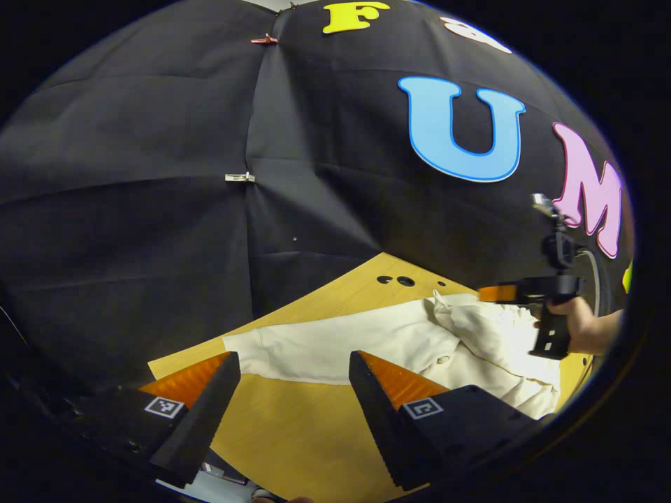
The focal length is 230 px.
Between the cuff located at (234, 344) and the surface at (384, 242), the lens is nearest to the cuff located at (234, 344).
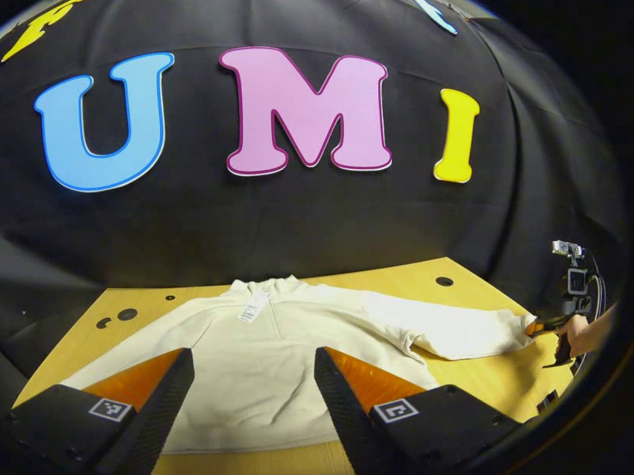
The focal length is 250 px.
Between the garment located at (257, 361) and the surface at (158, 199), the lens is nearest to the garment located at (257, 361).
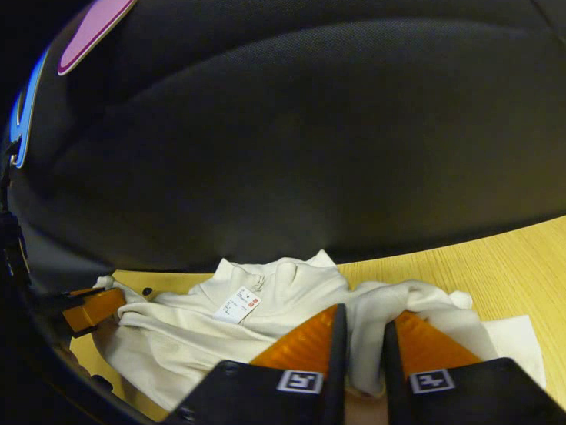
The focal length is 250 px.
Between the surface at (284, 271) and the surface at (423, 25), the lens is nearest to the surface at (423, 25).
